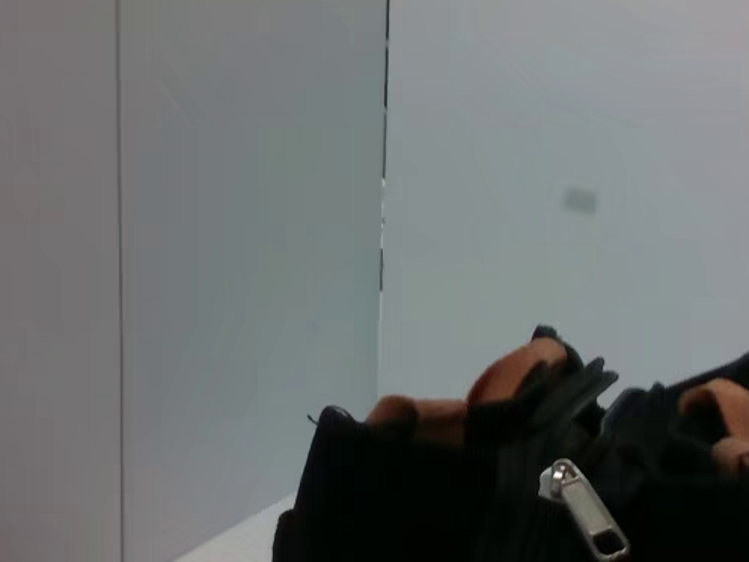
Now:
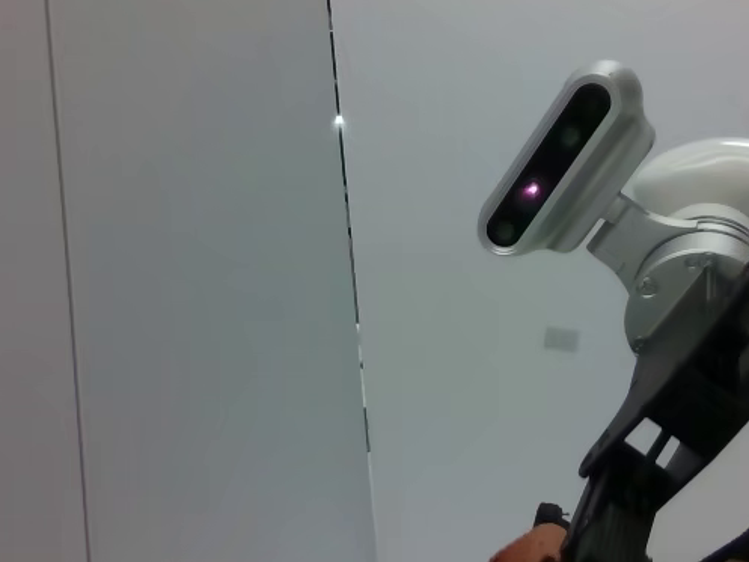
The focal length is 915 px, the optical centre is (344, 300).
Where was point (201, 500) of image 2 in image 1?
[223, 309]
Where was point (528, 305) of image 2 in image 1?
[553, 162]
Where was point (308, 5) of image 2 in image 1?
out of view
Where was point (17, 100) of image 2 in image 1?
out of view
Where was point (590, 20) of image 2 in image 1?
out of view
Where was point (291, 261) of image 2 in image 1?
[326, 93]
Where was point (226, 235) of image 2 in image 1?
[266, 57]
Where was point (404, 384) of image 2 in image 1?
[421, 229]
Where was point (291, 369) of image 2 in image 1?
[315, 200]
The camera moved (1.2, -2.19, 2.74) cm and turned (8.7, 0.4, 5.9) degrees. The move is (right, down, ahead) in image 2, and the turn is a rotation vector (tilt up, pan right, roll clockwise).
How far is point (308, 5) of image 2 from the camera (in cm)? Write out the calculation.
Same point in image 1: out of view, so can't triangulate
Estimated depth: about 92.4 cm
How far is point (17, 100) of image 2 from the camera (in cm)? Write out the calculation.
Same point in image 1: out of view, so can't triangulate
Estimated depth: about 53.4 cm
